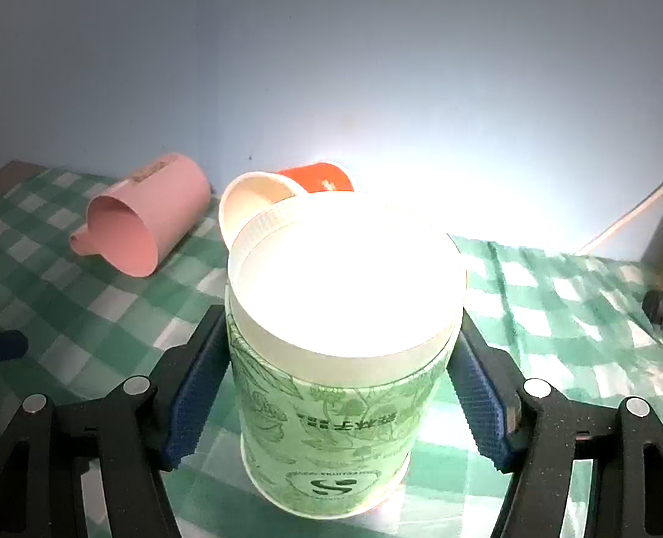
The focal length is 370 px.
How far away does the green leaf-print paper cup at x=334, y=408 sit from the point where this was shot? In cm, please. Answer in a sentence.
I'd say 8.3 cm.
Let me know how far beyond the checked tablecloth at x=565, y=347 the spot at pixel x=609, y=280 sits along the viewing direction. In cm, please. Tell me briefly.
Looks like 6.4 cm.
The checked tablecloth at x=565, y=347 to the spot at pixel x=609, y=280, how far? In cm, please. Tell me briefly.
Just about 13.5 cm.
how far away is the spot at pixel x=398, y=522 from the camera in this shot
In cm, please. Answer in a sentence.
The depth is 16.0 cm.
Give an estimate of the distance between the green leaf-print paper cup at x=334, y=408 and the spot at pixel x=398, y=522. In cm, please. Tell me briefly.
Somewhere around 13.1 cm.
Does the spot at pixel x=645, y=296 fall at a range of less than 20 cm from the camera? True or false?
false
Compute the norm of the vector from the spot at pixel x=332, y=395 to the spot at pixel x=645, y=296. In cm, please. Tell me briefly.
38.5 cm or so.
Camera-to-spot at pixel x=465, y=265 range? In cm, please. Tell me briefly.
Roughly 32.9 cm from the viewpoint.
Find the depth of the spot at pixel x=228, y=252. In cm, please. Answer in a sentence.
That's 31.0 cm.
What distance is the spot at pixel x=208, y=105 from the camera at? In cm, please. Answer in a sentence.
I'd estimate 31.9 cm.
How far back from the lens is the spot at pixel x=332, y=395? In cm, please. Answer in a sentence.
Its depth is about 8.0 cm.
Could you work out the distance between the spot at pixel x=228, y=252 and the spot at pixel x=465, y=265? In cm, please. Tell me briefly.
roughly 21.2 cm
